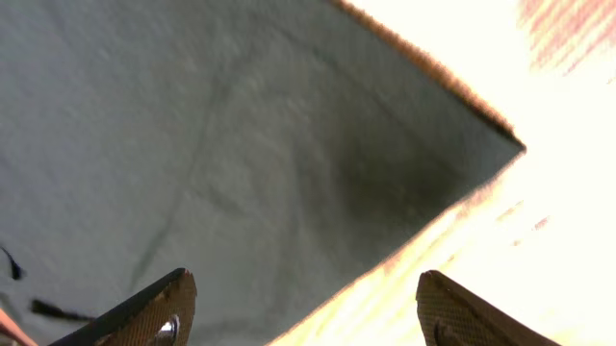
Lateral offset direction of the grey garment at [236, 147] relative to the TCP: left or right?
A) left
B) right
A) left
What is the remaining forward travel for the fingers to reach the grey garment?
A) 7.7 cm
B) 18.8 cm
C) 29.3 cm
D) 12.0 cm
A) 7.7 cm
